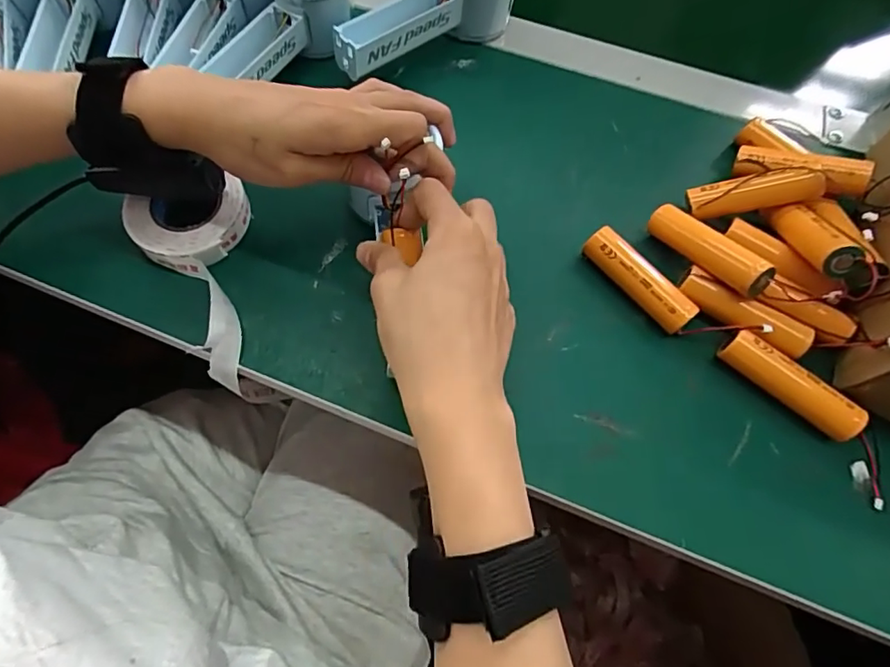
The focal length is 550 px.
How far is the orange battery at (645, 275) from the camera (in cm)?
32.8
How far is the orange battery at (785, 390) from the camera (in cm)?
30.1
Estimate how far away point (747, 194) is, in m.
0.334
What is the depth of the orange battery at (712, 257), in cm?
32.1
